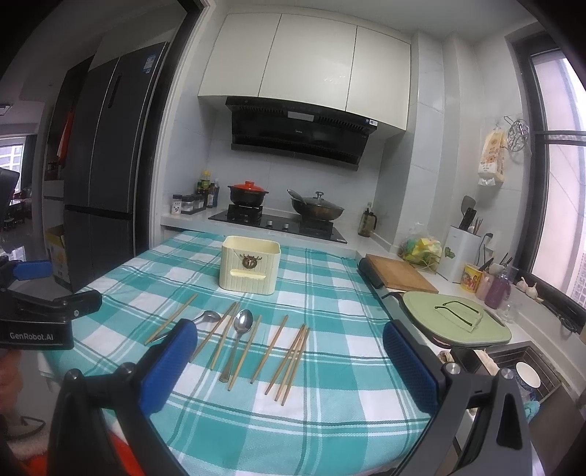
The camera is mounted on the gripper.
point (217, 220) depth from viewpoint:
44 in
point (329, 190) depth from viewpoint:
60 in
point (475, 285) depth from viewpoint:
28 in
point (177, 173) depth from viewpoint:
43 in
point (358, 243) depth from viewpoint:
48 in
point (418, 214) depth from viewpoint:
42 in
